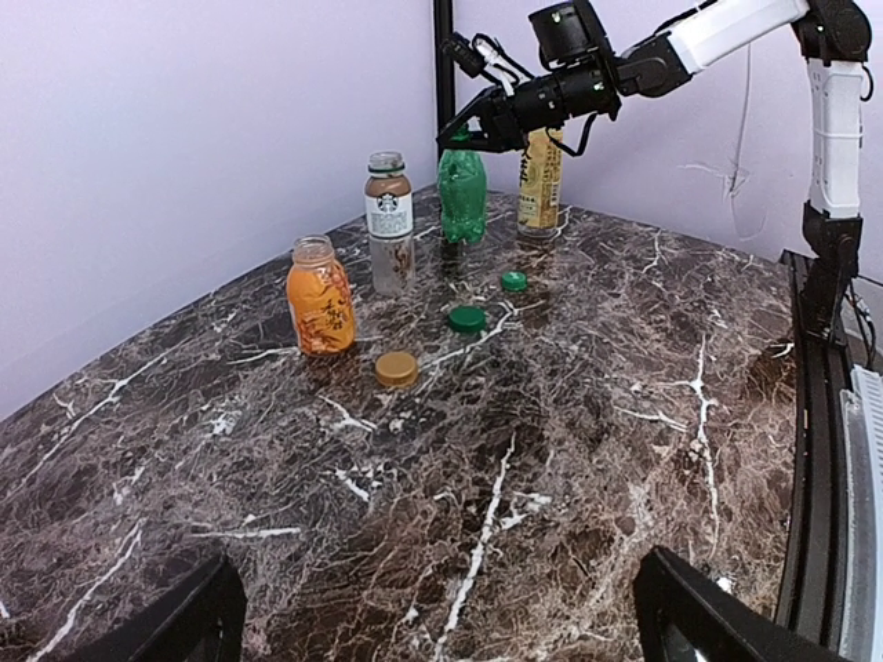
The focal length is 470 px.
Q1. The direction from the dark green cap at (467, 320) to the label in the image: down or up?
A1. up

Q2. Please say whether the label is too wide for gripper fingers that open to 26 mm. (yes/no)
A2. yes

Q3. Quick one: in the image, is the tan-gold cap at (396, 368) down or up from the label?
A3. down

